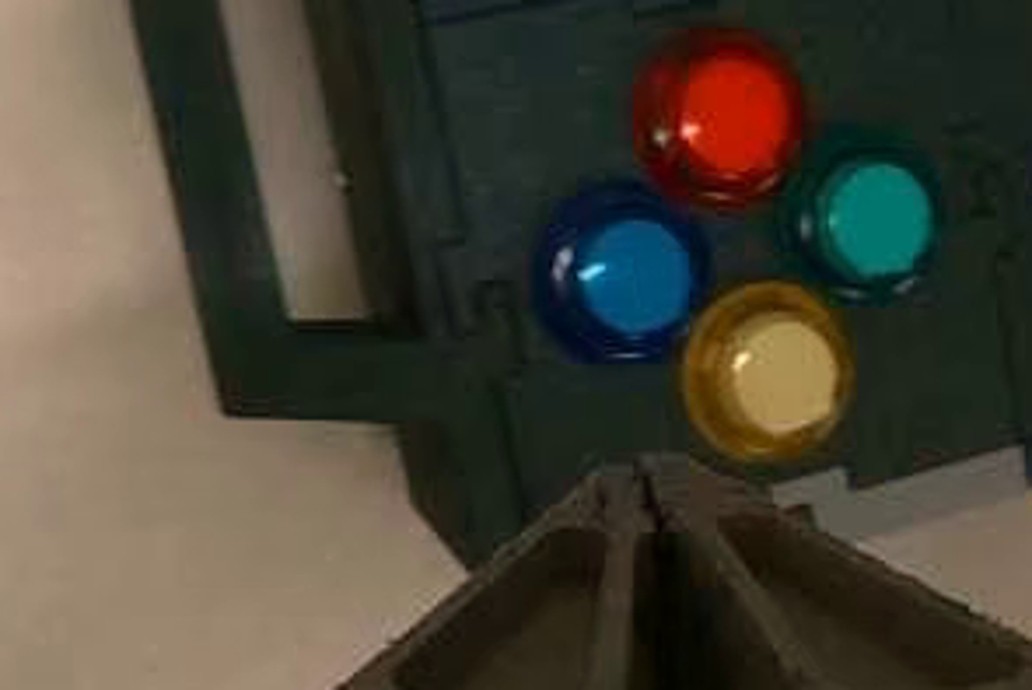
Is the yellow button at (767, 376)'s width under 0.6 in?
no
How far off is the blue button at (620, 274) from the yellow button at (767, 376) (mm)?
Just about 33 mm.
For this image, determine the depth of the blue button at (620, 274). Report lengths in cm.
About 26.1 cm.
